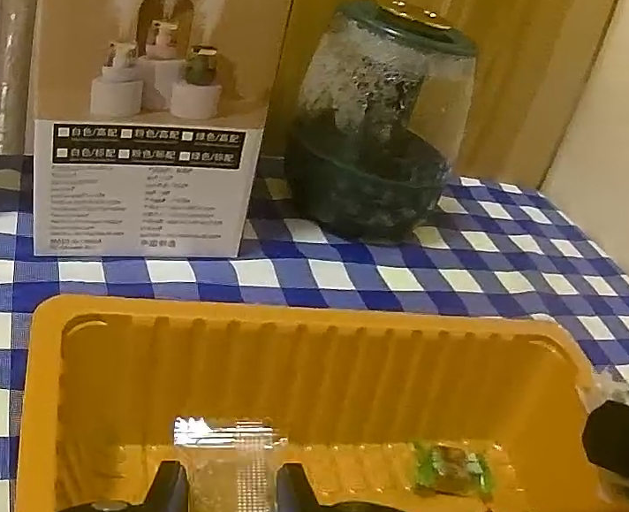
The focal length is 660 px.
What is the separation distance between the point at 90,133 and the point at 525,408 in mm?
284

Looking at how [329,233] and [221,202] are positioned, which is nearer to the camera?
[221,202]

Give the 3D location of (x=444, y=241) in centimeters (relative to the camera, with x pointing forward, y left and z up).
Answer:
(53.8, -10.8, 1.3)

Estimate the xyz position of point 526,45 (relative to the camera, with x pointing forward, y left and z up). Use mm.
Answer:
(601, -210, 207)

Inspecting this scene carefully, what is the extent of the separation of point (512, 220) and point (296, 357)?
38.7cm

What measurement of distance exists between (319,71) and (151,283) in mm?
192

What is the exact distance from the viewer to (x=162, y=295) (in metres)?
0.380

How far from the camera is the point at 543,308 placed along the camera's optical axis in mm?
499

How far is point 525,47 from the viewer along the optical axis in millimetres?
600

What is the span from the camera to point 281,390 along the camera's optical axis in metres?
0.300

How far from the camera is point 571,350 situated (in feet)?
1.096

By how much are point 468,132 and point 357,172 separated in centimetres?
23.0

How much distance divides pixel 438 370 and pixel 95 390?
0.166m

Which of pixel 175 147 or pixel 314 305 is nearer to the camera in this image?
pixel 175 147

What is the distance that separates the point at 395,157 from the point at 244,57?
0.141 meters

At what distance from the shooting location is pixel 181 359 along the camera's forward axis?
279 mm

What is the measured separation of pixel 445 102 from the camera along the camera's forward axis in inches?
17.35

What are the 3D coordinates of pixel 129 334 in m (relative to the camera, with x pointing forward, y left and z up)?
(0.268, 0.078, -0.033)

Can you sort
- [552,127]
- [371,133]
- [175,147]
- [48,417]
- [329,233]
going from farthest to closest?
[552,127] > [329,233] > [371,133] > [175,147] > [48,417]

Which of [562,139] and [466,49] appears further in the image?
[562,139]

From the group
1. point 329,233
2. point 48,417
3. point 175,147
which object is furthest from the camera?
point 329,233

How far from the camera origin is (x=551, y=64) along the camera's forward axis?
62.5 cm

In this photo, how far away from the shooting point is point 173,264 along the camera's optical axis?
40.8 centimetres
